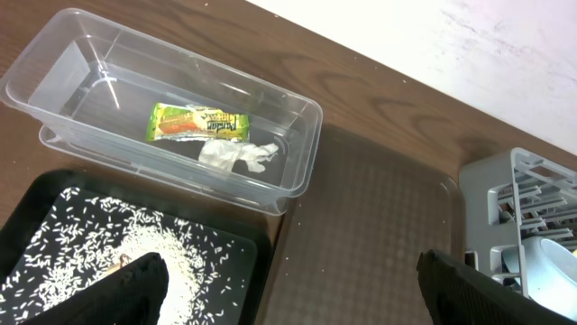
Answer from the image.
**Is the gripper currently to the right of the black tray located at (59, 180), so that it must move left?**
Yes.

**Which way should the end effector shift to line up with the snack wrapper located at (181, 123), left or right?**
Left.

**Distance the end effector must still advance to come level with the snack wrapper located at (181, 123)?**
About 12.4 inches.

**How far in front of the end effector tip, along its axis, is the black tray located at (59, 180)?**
About 9.1 inches.

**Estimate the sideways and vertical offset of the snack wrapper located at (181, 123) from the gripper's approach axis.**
Left by 5.9 inches; down by 2.2 inches.

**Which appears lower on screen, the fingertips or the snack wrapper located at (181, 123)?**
The fingertips.

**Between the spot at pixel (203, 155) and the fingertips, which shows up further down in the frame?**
The fingertips.

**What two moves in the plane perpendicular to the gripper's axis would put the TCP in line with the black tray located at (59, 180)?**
Left by 10.9 inches; down by 3.9 inches.

